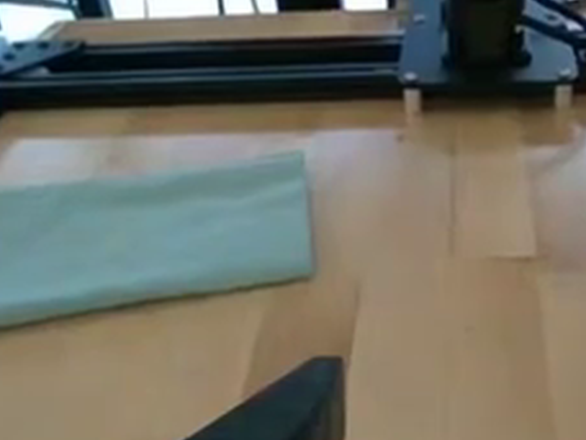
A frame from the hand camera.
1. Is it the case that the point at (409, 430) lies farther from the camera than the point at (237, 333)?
No.
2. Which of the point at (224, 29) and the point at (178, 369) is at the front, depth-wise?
The point at (178, 369).
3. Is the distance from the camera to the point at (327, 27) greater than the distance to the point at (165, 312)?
Yes.
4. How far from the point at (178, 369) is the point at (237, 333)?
35 mm.
